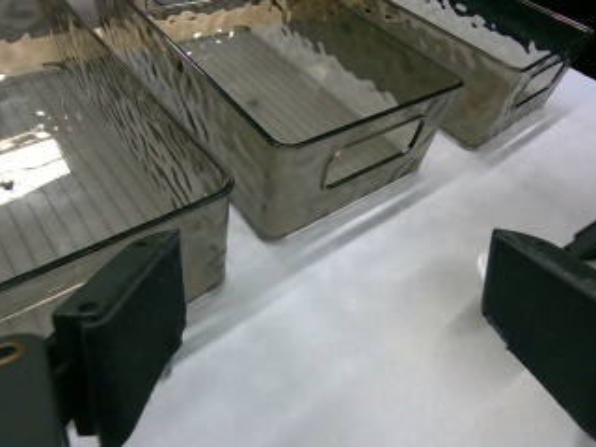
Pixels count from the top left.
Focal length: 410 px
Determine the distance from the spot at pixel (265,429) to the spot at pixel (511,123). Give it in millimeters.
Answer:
343
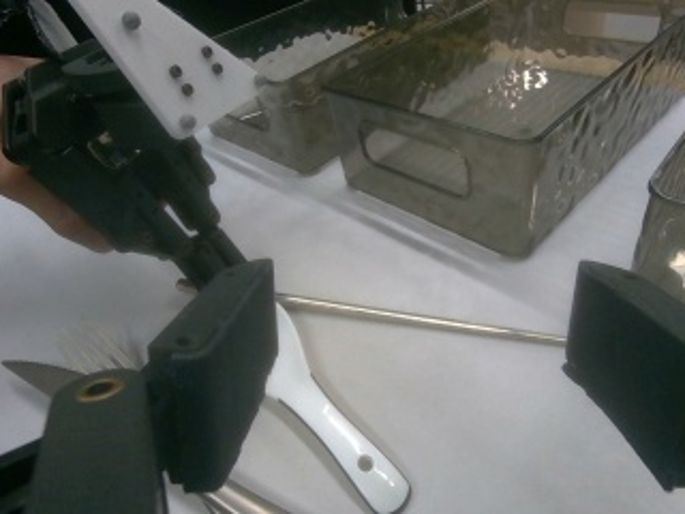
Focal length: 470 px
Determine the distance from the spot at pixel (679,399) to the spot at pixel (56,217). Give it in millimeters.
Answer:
234
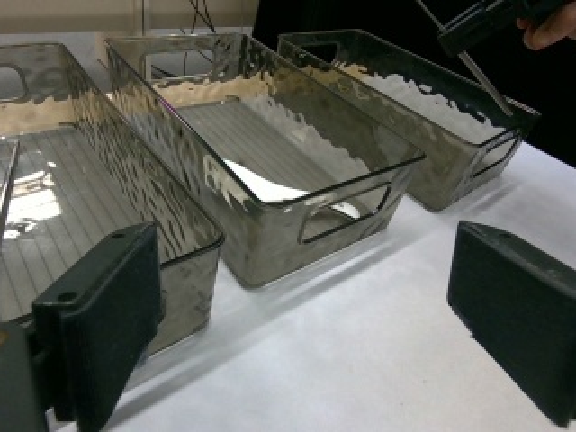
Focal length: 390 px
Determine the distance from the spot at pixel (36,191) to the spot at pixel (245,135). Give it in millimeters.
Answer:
201
